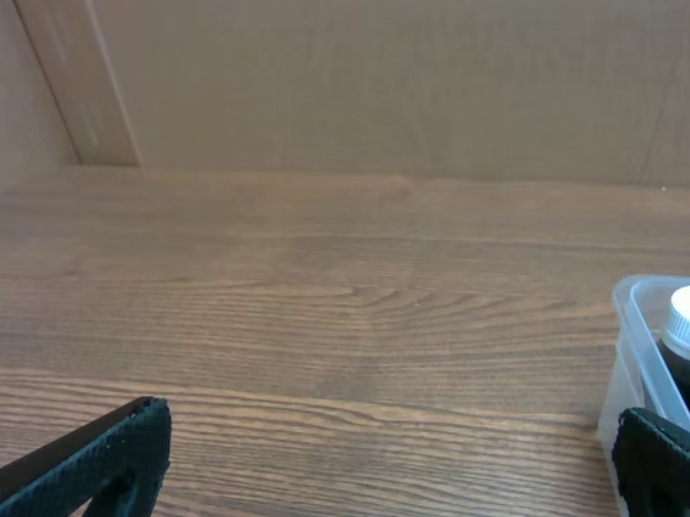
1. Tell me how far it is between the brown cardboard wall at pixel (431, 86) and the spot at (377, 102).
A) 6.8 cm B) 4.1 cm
A
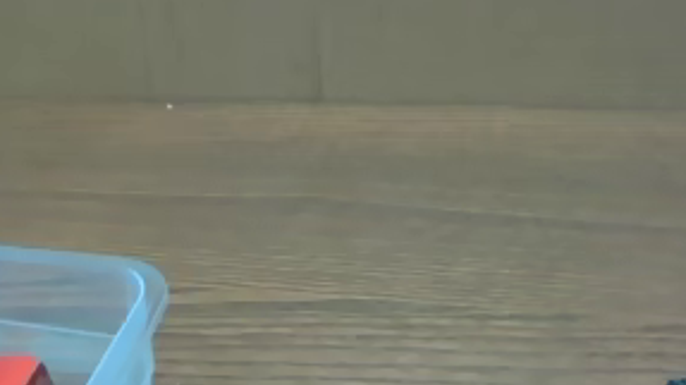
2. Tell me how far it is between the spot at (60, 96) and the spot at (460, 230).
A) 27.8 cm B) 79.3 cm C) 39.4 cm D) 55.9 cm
C
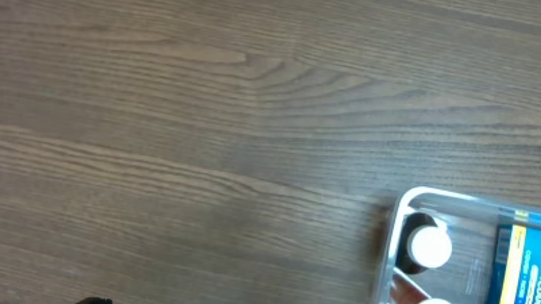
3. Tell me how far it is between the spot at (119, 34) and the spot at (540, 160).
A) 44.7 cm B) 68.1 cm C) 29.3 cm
A
